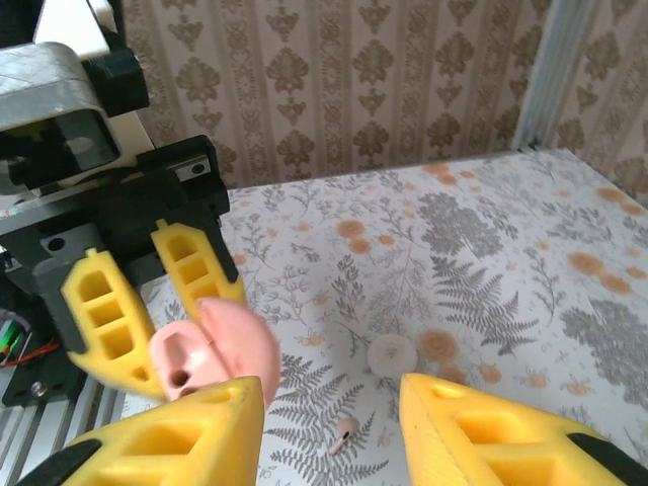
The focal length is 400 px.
Pick the farther one: the spot at pixel (34,386) or the spot at pixel (307,215). Answer in a sentence.
Of the spot at pixel (34,386) and the spot at pixel (307,215), the one with the larger depth is the spot at pixel (307,215).
Pick the farther one: the spot at pixel (523,338) or the spot at pixel (126,362). Answer in a sentence.
Of the spot at pixel (523,338) and the spot at pixel (126,362), the one with the larger depth is the spot at pixel (523,338).
Pick the farther one: the spot at pixel (447,338) or the spot at pixel (489,43). Answer in a sentence.
Of the spot at pixel (447,338) and the spot at pixel (489,43), the one with the larger depth is the spot at pixel (489,43).
How far into the scene is the spot at pixel (358,88), counting from the camera? Answer in a sentence.
From where the picture was taken, the spot at pixel (358,88) is about 675 mm away.
